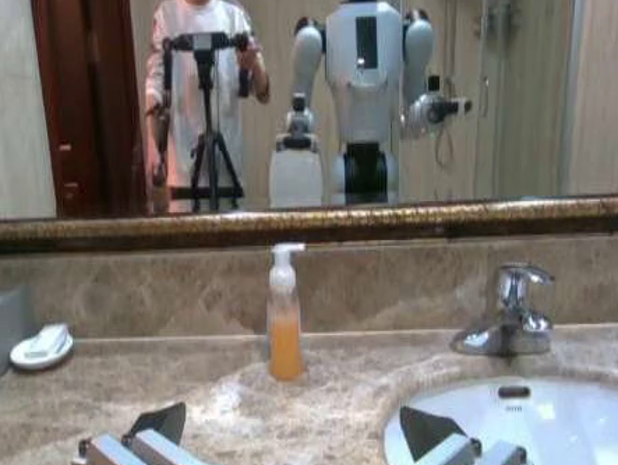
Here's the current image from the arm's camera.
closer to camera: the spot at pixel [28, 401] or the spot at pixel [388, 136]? the spot at pixel [28, 401]
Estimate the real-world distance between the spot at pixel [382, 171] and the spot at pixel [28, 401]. roughly 3.8 feet
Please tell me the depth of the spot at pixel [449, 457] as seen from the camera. roughly 0.4 feet
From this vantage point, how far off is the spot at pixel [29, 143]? roughly 4.0 feet
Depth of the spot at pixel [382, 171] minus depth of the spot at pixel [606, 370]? roughly 2.7 feet
